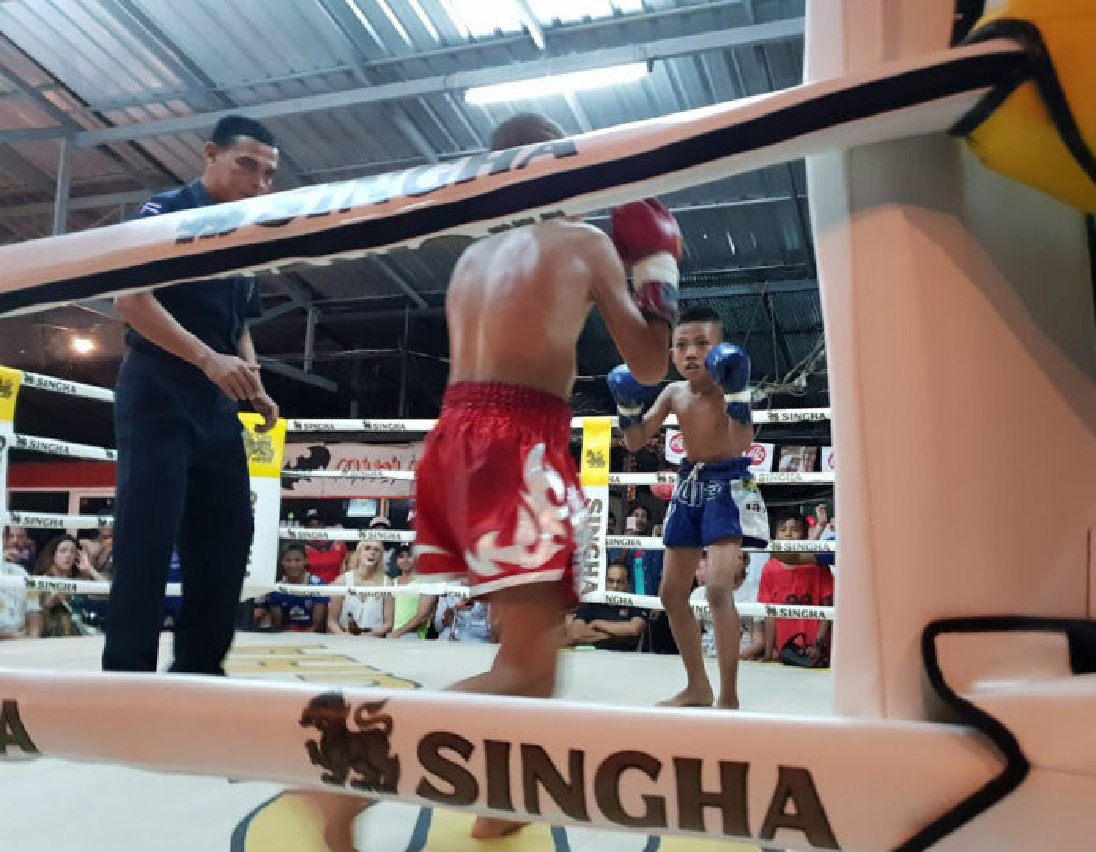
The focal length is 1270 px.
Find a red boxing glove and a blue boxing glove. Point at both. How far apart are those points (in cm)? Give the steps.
Red boxing glove: pixel (649, 255), depth ~ 285.1 cm
Blue boxing glove: pixel (731, 378), depth ~ 430.0 cm
Difference in the image plane ~ 45.3 cm
Depth difference = 430.0 - 285.1 = 144.9 cm
Total distance = sqrt(difference in the image plane**2 + depth difference**2) = sqrt(45.3**2 + 144.9**2) = 151.8 cm
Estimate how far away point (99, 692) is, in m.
2.386
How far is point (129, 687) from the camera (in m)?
2.381
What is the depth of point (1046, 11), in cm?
216.3
